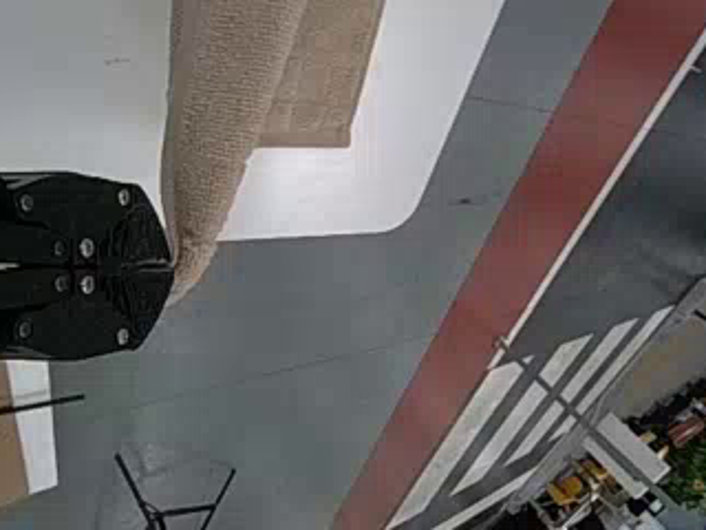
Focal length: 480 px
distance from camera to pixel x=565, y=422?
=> 6.23 meters.
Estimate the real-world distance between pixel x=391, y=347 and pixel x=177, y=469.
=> Around 1.15 meters.
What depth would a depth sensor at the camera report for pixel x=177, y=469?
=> Pixel x=177, y=469 sits about 2.06 meters away.
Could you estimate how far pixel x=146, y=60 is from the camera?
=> 0.30 meters, roughly.
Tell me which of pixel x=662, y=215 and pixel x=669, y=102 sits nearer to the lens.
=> Pixel x=669, y=102, by the look of it.
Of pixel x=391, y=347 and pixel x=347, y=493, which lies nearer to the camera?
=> That would be pixel x=391, y=347.
